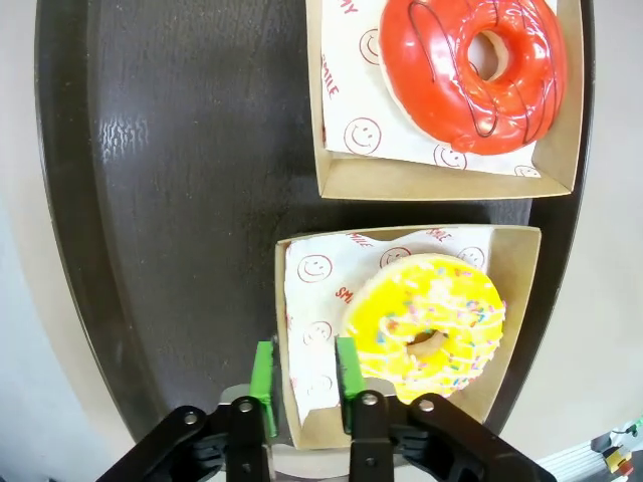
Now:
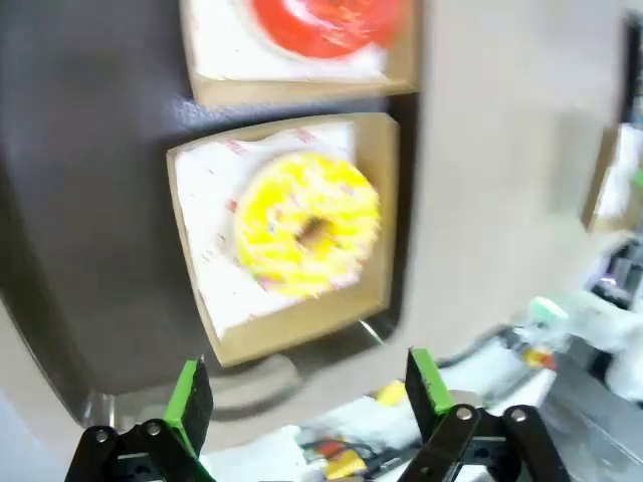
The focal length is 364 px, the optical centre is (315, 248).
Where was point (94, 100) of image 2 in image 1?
[204, 159]
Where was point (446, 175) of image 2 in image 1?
[583, 286]
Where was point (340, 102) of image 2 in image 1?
[484, 198]
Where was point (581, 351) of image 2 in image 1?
out of view
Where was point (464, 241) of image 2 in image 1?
[584, 356]
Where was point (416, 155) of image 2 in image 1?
[557, 270]
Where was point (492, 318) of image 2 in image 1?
[590, 432]
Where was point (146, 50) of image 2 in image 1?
[267, 111]
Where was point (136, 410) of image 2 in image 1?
hidden
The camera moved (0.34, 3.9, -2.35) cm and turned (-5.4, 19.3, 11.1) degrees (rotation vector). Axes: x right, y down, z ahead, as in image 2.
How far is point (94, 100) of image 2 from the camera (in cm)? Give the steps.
In image 1: (204, 159)
Lens distortion: too large to triangulate
Depth by eye ≈ 16.7 cm
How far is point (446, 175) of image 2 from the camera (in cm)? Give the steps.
In image 1: (583, 286)
Lens distortion: too large to triangulate
Depth by eye ≈ 31.2 cm
